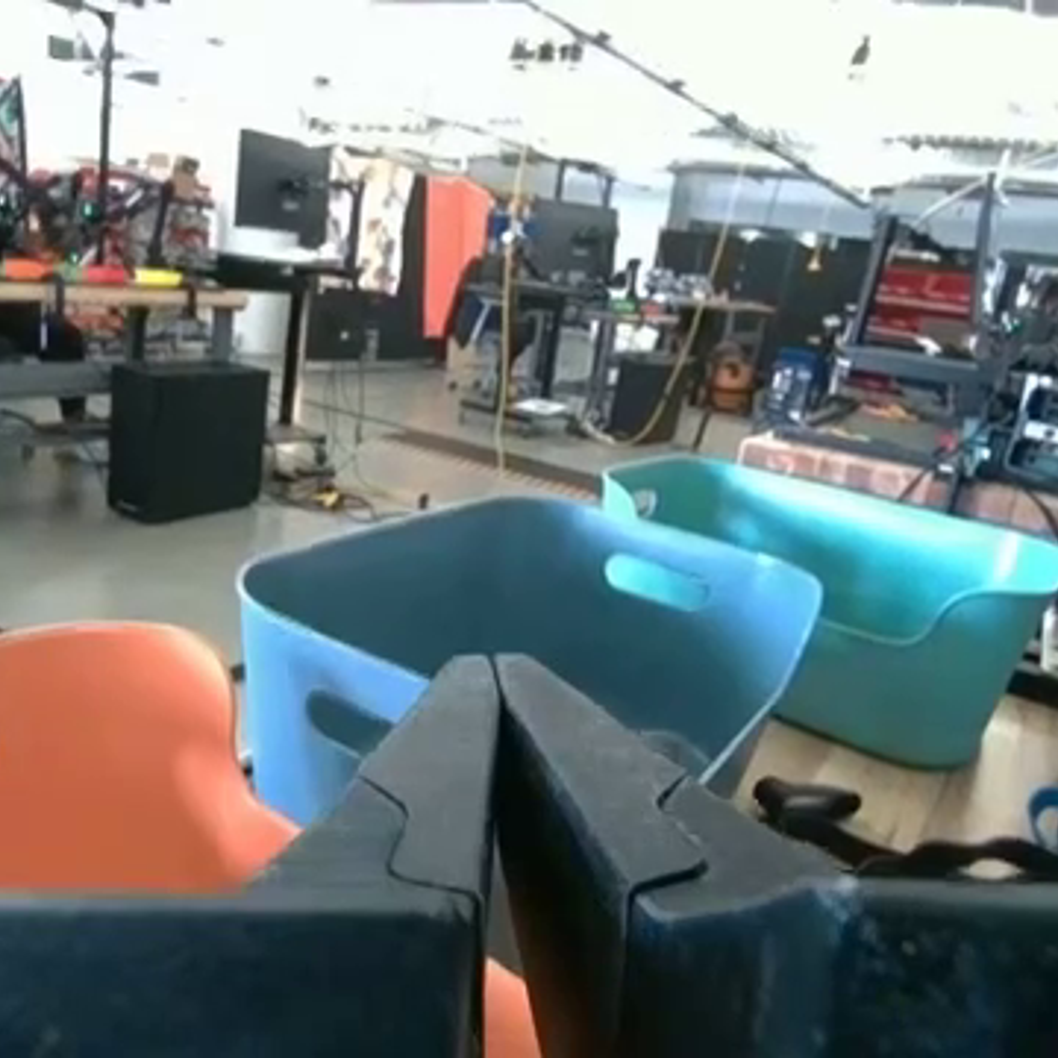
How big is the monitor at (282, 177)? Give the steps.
Physical size ≈ 44.7 cm
Edge pixels: (279, 232), (285, 138)
Apparent size = sqrt((285 - 279)^2 + (232 - 138)^2) = 94 px
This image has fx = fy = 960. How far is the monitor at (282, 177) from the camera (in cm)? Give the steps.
Depth = focal length * physical size / apparent size = 960 * 44.7 / 94 = 456.5 cm
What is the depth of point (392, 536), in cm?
46.7
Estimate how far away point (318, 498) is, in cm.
425.4
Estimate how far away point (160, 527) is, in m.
3.59
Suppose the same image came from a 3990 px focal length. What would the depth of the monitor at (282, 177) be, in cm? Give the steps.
Depth = focal length * physical size / apparent size = 3990 * 44.7 / 94 = 1897.4 cm
